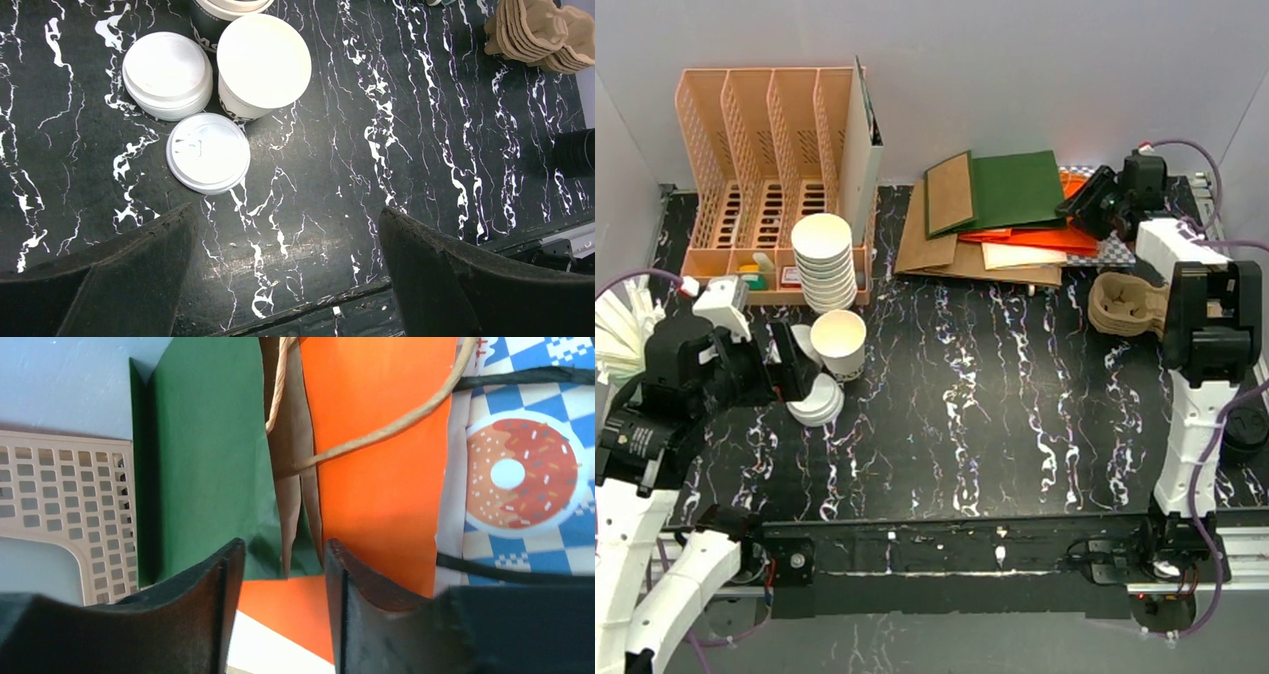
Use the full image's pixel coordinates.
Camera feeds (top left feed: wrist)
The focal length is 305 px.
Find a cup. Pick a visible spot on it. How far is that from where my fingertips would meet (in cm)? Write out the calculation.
Where the fingertips would meet: pixel (287, 207), depth ≈ 14.9 cm
Cup: pixel (263, 63), depth ≈ 27.2 cm
Ahead = object depth - fingertip depth = 27.2 - 14.9 = 12.3 cm
Right of the fingertips ≈ -2.3 cm
Down from the fingertips ≈ -11.5 cm
Straight-line distance = sqrt(ahead^2 + right^2 + down^2) = sqrt(12.3^2 + (-2.3)^2 + (-11.5)^2) = 17.0 cm
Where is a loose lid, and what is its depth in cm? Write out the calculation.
Location: (207, 153)
Edge pixels: (170, 134), (246, 172)
Apparent size = sqrt((246 - 170)^2 + (172 - 134)^2) = 85 px
True size ≈ 9.3 cm
Distance = focal length * true size / apparent size = 305 * 9.3 / 85 = 33.4 cm
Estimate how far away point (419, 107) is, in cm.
47.5
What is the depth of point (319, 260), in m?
0.397
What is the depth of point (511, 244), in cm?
52.1
